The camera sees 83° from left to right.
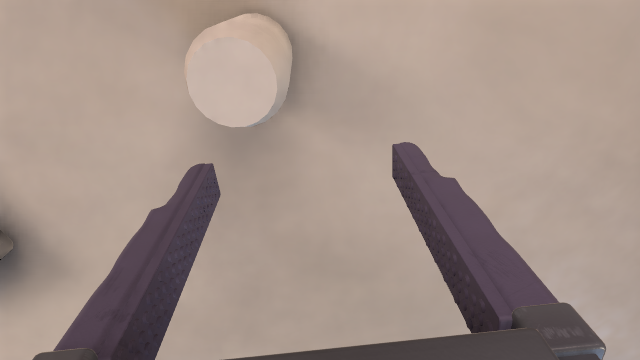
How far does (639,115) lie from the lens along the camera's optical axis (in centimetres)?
38.9

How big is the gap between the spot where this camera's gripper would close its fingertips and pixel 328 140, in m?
0.221

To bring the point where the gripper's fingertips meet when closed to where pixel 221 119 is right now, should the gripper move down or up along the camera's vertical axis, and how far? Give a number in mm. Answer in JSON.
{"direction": "up", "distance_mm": 35}

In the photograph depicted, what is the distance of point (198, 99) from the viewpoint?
23.0 centimetres

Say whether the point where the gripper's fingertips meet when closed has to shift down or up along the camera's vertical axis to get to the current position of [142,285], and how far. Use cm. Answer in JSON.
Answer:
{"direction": "down", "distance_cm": 3.2}

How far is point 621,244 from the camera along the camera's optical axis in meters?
0.470

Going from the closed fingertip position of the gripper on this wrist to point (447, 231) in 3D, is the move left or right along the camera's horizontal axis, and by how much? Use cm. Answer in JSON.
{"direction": "right", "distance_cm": 4.3}

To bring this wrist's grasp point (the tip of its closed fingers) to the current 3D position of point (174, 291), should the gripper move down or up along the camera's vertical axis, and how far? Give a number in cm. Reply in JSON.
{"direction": "down", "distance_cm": 3.8}

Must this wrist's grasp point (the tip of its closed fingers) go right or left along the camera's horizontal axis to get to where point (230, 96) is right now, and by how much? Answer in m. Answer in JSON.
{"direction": "left", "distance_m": 0.050}

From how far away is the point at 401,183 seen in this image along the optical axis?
150 mm

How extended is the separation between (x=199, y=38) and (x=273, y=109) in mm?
62

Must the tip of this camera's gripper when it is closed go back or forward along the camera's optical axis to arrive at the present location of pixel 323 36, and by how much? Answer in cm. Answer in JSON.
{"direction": "forward", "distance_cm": 17.0}

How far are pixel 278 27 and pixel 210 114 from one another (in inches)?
4.70

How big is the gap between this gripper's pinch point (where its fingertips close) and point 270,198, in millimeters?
252

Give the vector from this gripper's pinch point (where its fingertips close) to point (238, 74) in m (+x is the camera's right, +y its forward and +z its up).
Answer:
(-0.043, 0.056, 0.060)

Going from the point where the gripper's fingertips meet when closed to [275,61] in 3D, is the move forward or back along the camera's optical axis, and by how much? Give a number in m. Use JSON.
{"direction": "forward", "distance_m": 0.060}

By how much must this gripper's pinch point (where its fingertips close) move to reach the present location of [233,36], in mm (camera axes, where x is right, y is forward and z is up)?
(-44, 47, 80)

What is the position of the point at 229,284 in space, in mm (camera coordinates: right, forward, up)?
(-117, 470, -135)

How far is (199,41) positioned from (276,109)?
63 mm

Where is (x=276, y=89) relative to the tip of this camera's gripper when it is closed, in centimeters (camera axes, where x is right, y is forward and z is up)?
(-2.0, 6.1, 5.2)
